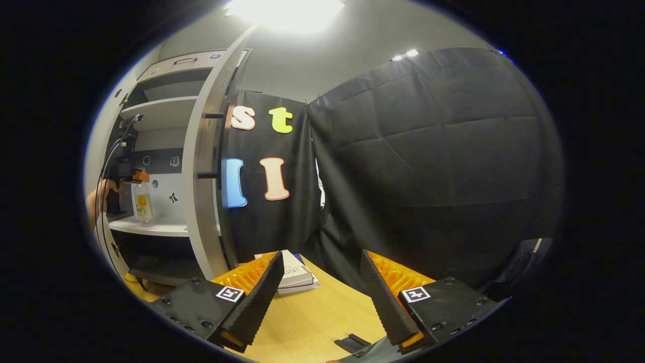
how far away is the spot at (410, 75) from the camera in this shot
~561 mm.

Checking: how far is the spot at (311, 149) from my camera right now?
~1176 mm.

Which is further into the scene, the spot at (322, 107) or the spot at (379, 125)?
The spot at (322, 107).

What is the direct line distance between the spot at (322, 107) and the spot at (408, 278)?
~1275 mm.

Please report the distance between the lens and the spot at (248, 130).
~911 mm.

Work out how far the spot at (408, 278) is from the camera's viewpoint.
~84 mm.

